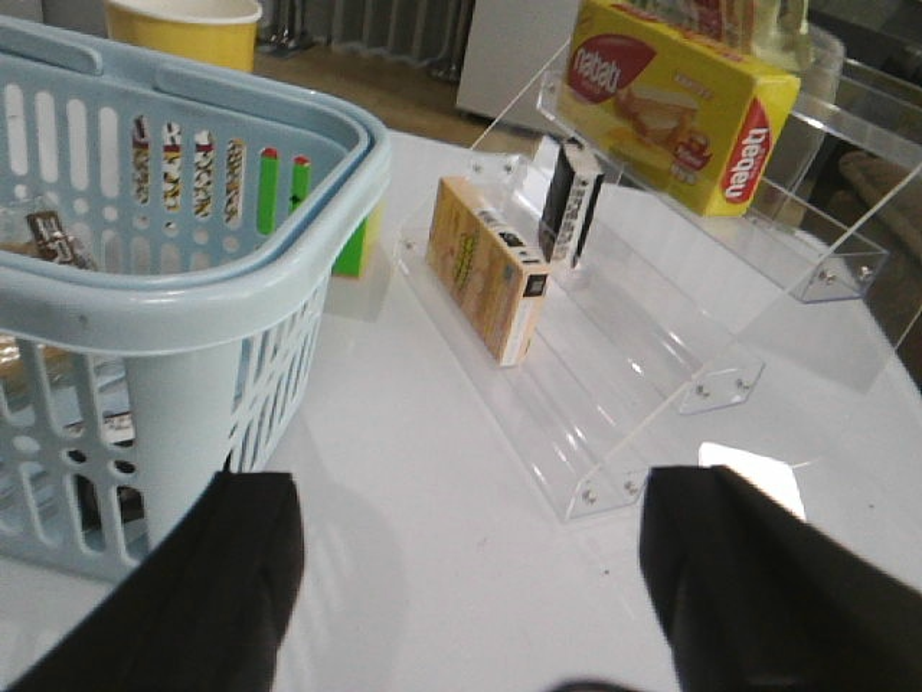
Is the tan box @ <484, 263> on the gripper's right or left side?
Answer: right
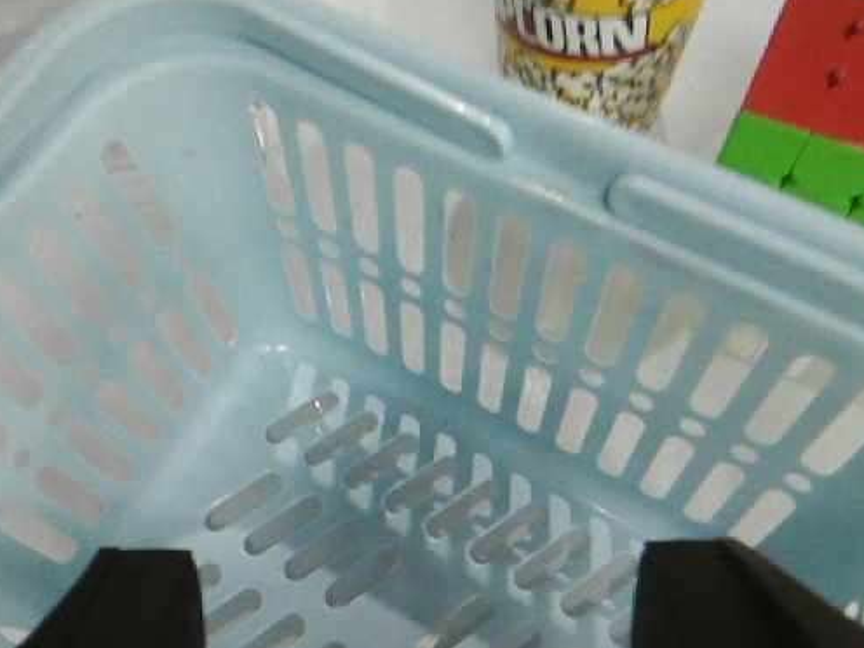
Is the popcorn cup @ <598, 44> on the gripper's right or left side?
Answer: right
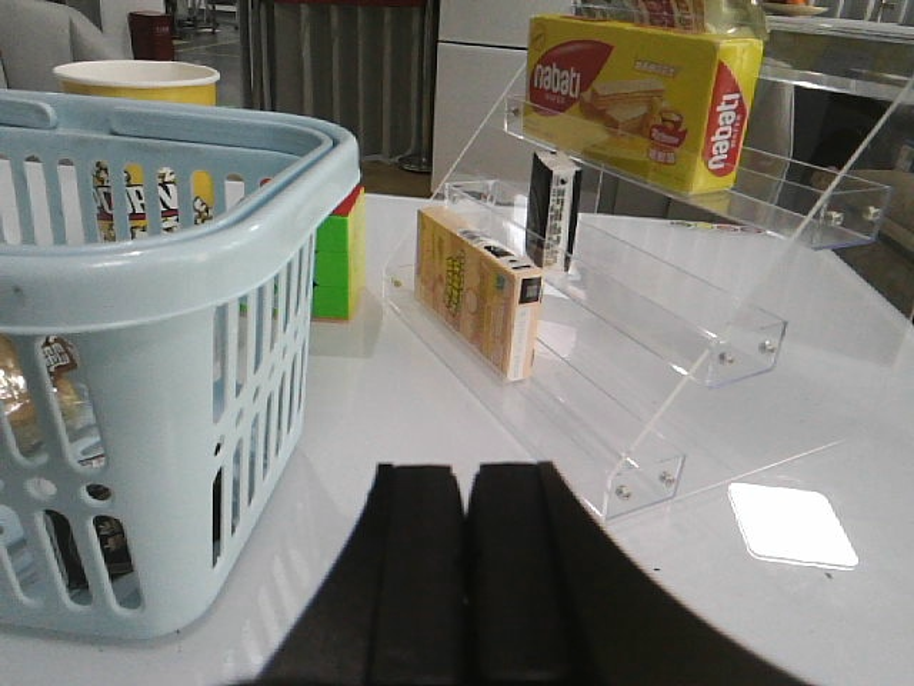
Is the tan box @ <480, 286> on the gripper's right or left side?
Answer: right
